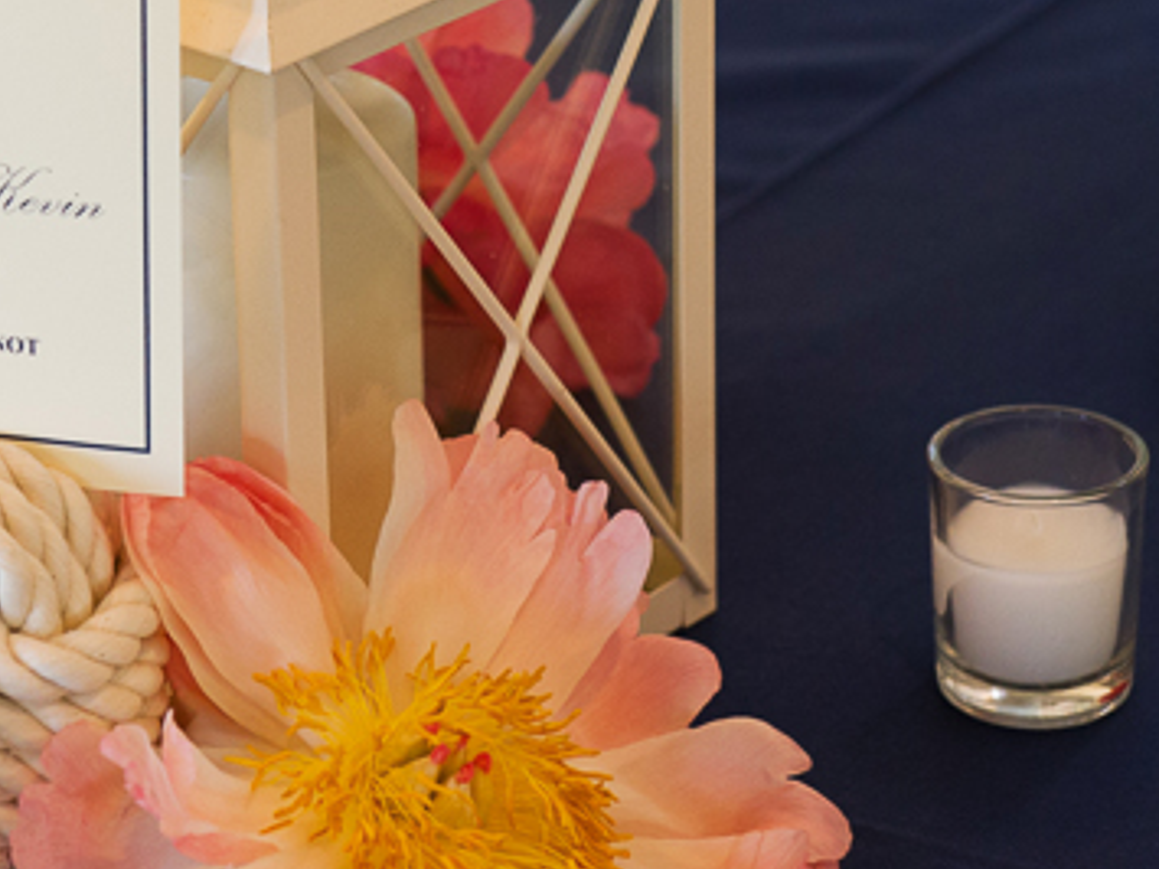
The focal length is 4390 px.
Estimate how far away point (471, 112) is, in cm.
96.4
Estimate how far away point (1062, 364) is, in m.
1.117
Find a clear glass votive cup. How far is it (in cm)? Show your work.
Pixel: (1036, 563)
Endpoints: (1033, 726), (1036, 406)
Size in pixels = sqrt((1036 - 1033)^2 + (726 - 406)^2) = 320 px
Actual size ≈ 7.0 cm
Distance = focal length * actual size / size in pixels = 4390 * 7.0 / 320 = 96.0 cm
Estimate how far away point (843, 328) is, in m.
1.140
